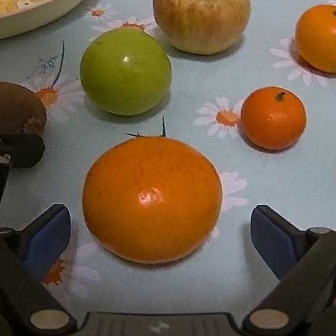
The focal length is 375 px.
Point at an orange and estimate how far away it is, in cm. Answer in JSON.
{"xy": [151, 199], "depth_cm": 14.0}
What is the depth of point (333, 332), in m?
0.051
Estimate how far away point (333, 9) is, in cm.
25.3
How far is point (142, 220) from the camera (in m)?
0.139
